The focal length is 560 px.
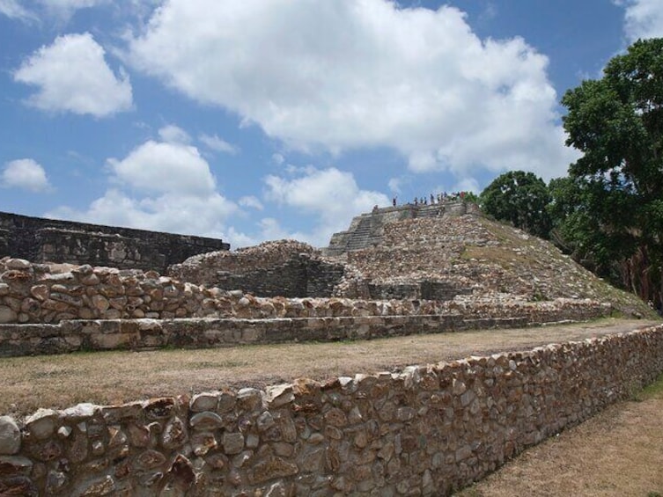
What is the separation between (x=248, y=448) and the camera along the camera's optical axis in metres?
3.69

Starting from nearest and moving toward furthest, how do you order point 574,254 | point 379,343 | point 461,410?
point 461,410
point 379,343
point 574,254

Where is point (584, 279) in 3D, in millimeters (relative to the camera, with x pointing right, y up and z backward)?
(12204, -1491, -27391)

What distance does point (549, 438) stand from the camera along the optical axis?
7.85 metres

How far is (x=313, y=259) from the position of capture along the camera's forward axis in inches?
726

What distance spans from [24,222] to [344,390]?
37.1 feet

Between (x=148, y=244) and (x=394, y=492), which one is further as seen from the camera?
(x=148, y=244)

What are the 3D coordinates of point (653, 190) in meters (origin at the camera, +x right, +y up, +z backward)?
(14.95, 2.69, -26.34)

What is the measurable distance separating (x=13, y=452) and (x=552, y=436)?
23.7 ft

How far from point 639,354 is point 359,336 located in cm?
796

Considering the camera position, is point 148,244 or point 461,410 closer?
point 461,410

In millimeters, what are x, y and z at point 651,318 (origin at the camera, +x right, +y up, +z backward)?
(13625, -2997, -24140)

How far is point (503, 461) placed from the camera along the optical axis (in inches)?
259

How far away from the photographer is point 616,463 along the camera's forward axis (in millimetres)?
7068

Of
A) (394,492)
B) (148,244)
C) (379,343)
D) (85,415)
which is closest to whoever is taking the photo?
(85,415)

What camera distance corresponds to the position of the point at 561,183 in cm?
2897

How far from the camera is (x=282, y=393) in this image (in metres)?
3.99

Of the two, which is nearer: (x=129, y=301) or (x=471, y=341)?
(x=129, y=301)

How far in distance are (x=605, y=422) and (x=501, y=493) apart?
4.51 metres

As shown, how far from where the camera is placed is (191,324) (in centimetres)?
640

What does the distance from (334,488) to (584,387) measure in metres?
6.69

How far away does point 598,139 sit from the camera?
2573 cm

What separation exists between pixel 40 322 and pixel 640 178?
2695 centimetres
